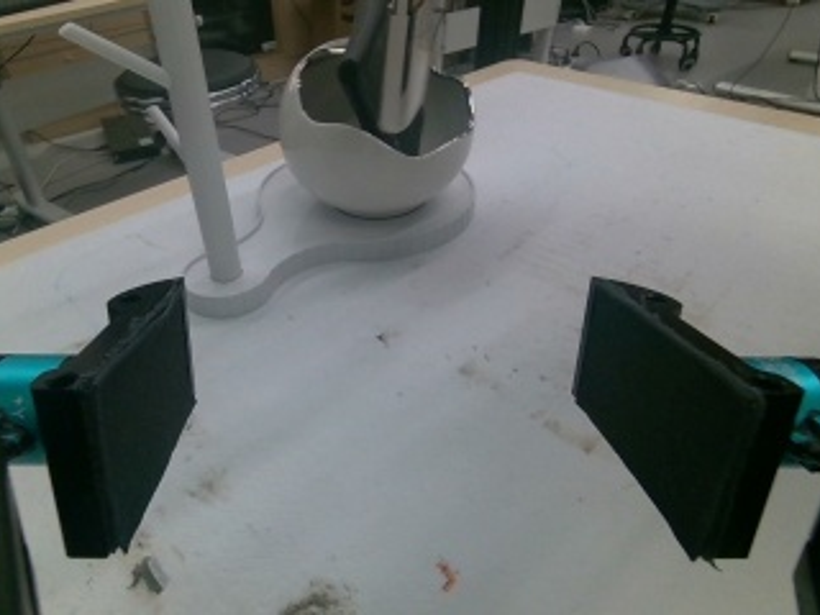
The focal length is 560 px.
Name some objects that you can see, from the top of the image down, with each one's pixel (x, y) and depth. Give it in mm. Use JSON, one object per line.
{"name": "black office chair", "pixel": [224, 34], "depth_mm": 2916}
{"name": "black office chair", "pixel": [636, 39], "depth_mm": 2939}
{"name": "round black stool", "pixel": [231, 75], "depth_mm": 1191}
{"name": "white silver bowl", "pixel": [339, 162], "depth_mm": 351}
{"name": "white mug tree stand", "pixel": [285, 231], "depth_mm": 395}

